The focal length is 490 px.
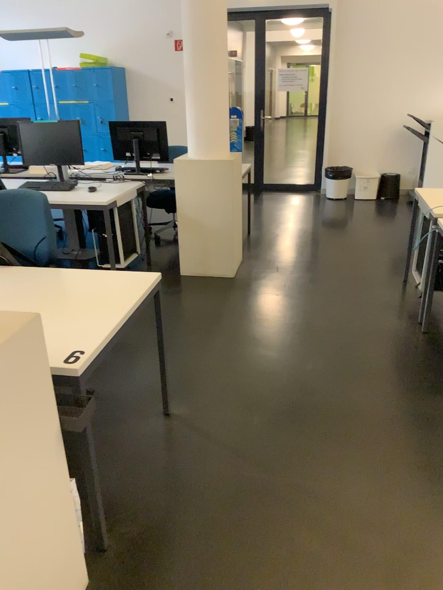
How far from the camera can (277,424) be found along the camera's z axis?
7.55ft

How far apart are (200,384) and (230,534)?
97cm

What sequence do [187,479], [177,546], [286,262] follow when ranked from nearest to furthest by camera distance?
[177,546] < [187,479] < [286,262]

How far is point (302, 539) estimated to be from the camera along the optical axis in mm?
1708

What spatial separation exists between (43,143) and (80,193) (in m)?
0.70

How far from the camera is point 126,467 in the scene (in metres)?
2.04

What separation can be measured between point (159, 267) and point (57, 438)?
308 centimetres

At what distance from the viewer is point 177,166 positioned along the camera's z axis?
3.88 meters

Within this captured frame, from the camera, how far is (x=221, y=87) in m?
3.75

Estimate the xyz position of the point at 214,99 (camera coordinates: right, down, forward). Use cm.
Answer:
(-5, -144, 375)

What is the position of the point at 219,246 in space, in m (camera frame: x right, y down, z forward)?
(-0.01, -0.34, 4.01)

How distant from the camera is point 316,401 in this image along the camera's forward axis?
246cm

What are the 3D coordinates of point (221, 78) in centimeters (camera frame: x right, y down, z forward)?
(1, -159, 373)

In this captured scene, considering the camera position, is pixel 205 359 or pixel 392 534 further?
pixel 205 359

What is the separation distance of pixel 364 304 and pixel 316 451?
5.32 ft

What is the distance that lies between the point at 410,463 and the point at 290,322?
1.38 m

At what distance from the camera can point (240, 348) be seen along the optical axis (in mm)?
2984

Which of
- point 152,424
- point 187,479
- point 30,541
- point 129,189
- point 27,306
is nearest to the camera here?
point 30,541

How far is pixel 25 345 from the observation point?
1.19 metres

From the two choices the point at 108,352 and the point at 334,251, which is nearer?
the point at 108,352

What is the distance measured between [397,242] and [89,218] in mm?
2950

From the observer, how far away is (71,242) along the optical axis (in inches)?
180

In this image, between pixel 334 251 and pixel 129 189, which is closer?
pixel 129 189
